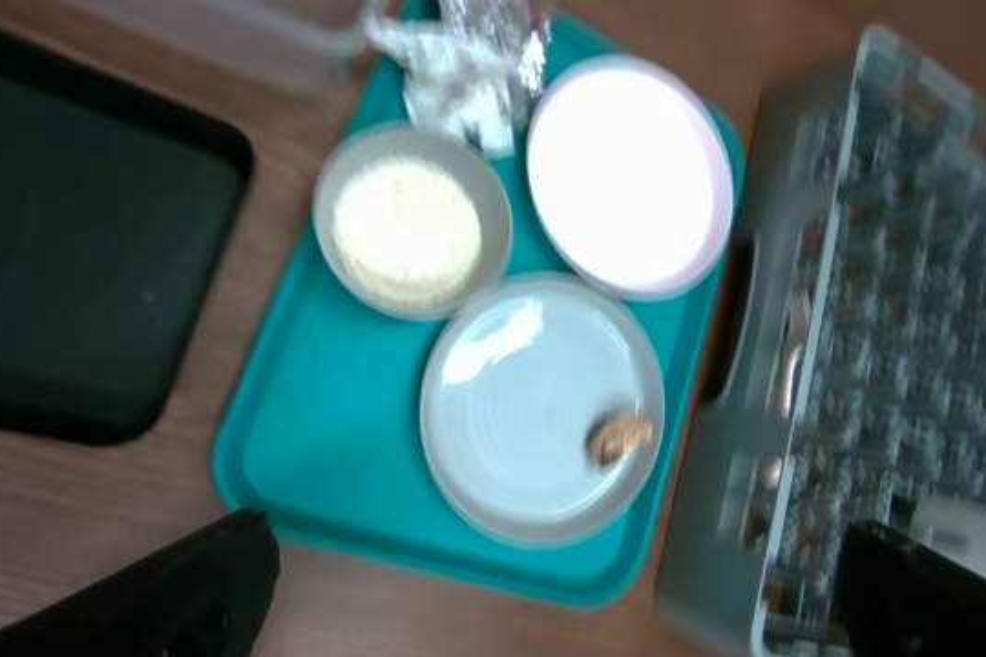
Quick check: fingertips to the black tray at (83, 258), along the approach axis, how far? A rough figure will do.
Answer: Approximately 24 centimeters
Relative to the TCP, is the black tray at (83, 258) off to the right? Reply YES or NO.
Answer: NO
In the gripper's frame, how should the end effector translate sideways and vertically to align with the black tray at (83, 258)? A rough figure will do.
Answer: 27 centimeters to the left / 4 centimeters down
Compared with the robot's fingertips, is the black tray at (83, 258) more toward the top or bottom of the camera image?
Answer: Top
